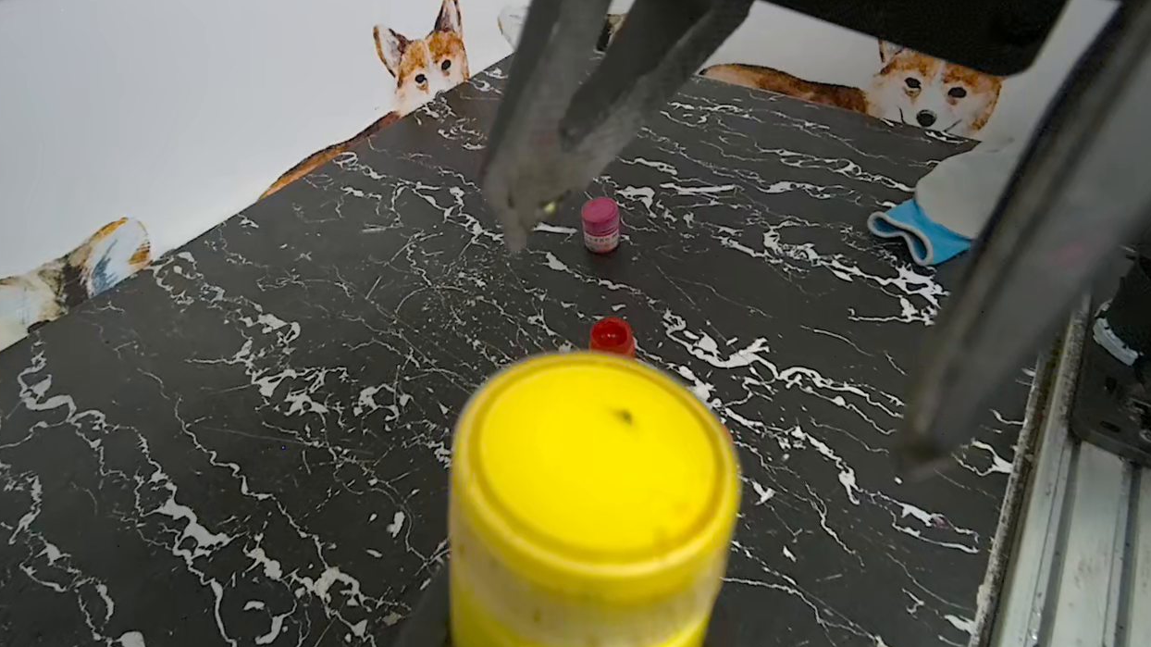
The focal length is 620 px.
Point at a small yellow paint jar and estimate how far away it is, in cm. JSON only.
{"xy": [596, 476], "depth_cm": 6.4}
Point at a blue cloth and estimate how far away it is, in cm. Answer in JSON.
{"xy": [935, 244], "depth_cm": 51.5}
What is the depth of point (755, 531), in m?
0.364
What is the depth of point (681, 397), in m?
0.071
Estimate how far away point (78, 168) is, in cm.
57.4
